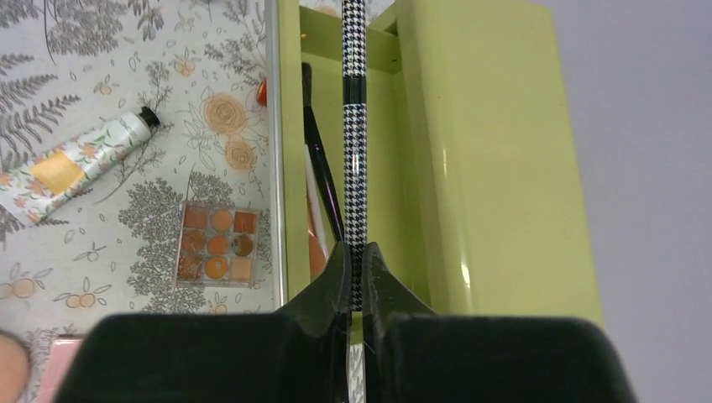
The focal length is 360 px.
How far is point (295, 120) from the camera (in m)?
0.23
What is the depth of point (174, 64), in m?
0.32
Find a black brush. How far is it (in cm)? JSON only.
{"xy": [312, 138], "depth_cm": 29.4}
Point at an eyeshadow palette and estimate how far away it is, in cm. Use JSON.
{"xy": [218, 232], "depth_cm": 31.4}
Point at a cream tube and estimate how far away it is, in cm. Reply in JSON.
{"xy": [38, 186], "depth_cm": 24.9}
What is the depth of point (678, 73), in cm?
36.6
